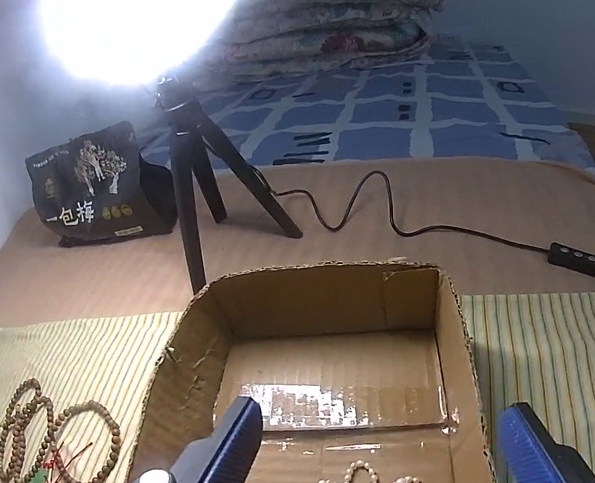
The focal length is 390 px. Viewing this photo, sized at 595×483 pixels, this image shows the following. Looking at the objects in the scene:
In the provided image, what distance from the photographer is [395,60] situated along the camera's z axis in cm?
97.2

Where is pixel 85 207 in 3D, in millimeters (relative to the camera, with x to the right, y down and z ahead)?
(-296, -55, 483)

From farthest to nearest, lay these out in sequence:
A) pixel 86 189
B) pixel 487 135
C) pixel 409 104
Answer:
pixel 409 104 → pixel 487 135 → pixel 86 189

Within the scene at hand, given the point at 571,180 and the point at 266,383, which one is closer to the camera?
the point at 266,383

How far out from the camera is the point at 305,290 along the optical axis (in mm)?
264

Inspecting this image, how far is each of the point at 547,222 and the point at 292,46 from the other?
2.904 ft

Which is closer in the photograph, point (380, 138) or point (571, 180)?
point (571, 180)

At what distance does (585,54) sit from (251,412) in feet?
5.579

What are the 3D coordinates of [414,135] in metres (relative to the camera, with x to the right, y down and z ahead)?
(0.176, -0.170, 0.577)

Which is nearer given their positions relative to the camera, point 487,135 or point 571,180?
point 571,180

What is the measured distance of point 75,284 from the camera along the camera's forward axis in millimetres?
450

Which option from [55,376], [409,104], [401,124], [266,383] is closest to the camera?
[266,383]

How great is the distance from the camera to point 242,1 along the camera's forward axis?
93.8 cm

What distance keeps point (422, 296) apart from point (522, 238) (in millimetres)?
163

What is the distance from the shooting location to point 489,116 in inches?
24.14

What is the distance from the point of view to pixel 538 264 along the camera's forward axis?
30.1cm

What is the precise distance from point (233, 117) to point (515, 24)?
1134mm

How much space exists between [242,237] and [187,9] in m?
0.258

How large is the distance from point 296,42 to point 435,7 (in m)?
0.380

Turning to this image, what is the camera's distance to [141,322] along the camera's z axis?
0.352 meters

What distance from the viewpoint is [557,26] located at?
3.578ft

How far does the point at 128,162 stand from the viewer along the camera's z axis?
43.0 cm

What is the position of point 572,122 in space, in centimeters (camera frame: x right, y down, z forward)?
(110.8, -55.3, 129.2)
